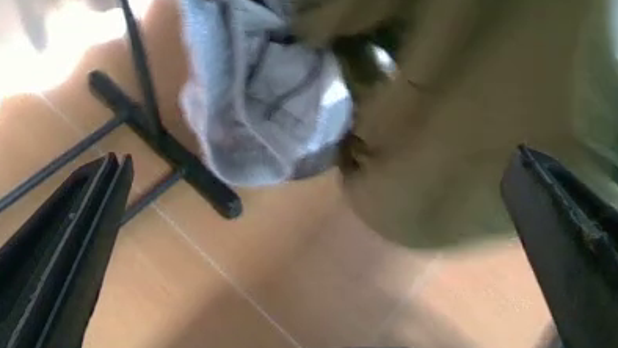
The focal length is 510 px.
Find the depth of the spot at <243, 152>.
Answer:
551 mm
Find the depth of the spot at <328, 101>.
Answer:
496 mm
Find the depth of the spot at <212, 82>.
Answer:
480 mm
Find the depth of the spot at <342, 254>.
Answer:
864 mm
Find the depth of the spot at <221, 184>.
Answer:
862 mm
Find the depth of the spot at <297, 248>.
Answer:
853 mm
